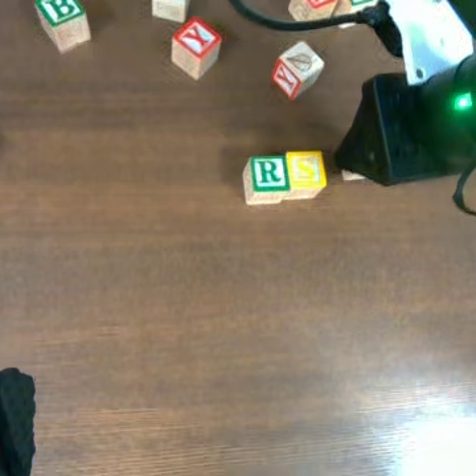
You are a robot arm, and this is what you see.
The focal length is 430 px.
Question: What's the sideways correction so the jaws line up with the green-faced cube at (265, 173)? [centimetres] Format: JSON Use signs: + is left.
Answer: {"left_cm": -1.5}

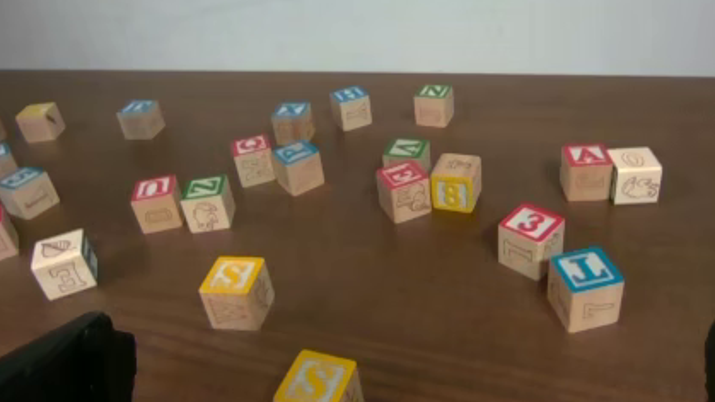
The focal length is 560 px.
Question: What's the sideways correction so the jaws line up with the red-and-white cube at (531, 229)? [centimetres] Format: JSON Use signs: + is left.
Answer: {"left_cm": -8.3}

